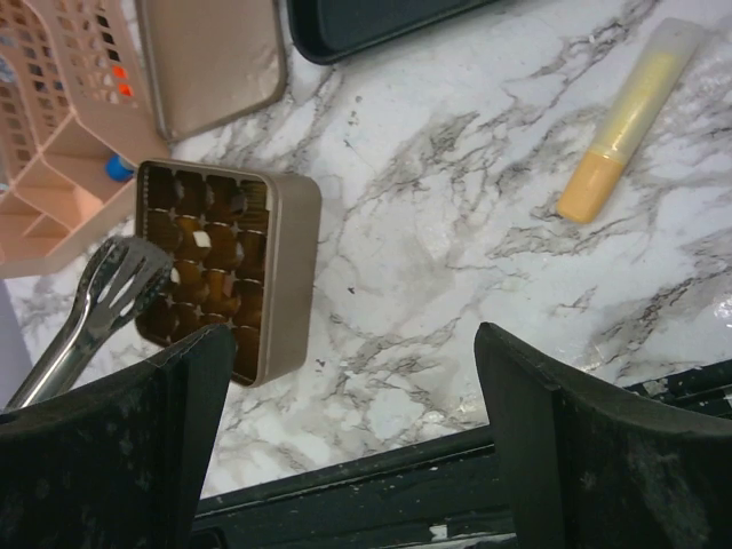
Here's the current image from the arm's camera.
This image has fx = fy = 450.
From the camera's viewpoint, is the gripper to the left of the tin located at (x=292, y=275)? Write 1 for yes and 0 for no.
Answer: 0
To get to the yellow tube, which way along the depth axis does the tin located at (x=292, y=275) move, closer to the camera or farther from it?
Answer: closer
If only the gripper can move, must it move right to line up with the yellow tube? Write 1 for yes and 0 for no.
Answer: 1
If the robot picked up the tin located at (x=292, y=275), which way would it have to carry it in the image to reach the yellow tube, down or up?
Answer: up
